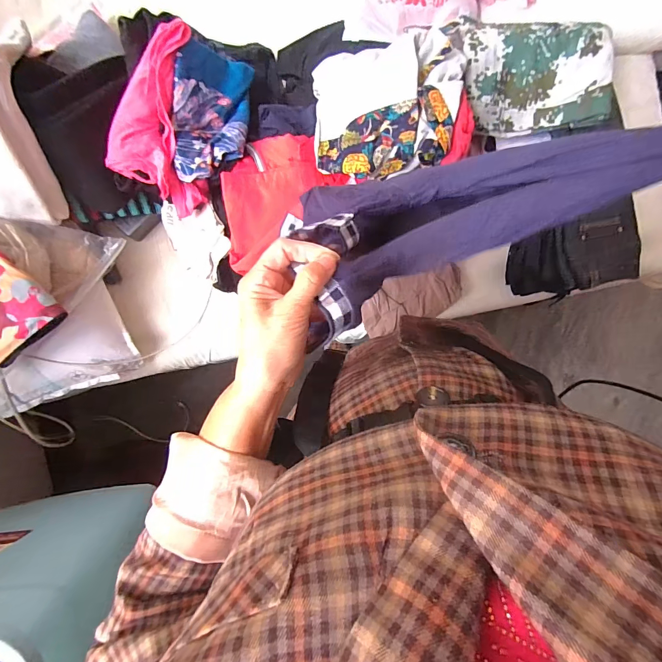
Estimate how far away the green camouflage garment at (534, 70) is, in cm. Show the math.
Edge pixels: (464, 77), (612, 77)
Physical span: about 26.6 cm
Span in pixels = 612 - 464 = 148 px
Focal length: about 360 px
Distance = focal length * physical span / span in pixels = 360 * 26.6 / 148 = 64.7 cm
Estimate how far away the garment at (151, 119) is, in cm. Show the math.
Edge pixels: (163, 22), (184, 218)
Physical span: about 33.7 cm
Span in pixels = sqrt((184 - 163)^2 + (218 - 22)^2) = 197 px
Distance = focal length * physical span / span in pixels = 360 * 33.7 / 197 = 61.6 cm
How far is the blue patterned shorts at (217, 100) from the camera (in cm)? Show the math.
Edge pixels: (197, 36), (189, 183)
Physical span: about 26.8 cm
Span in pixels = sqrt((197 - 189)^2 + (183 - 36)^2) = 147 px
Distance = focal length * physical span / span in pixels = 360 * 26.8 / 147 = 65.6 cm
